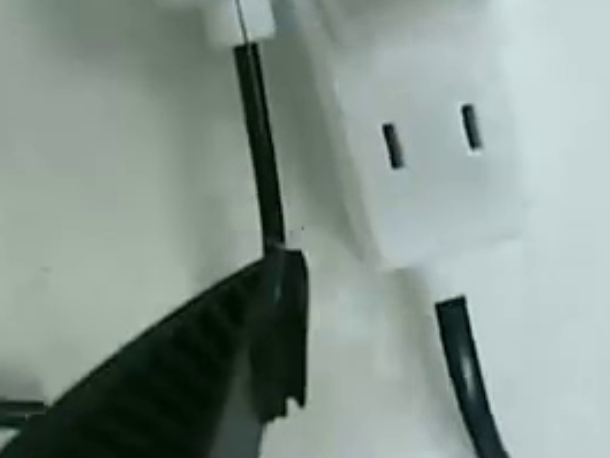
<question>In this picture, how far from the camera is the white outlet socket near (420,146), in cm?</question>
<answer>That's 16.9 centimetres.</answer>
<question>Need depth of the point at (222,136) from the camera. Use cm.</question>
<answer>I'd say 17.4 centimetres.</answer>
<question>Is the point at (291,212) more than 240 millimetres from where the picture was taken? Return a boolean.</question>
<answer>False</answer>
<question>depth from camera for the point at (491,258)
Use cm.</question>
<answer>That's 18.0 centimetres.</answer>
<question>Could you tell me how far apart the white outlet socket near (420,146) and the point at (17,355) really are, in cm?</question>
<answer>The distance is about 7.3 centimetres.</answer>
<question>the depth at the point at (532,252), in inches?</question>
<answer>Roughly 7.1 inches.</answer>
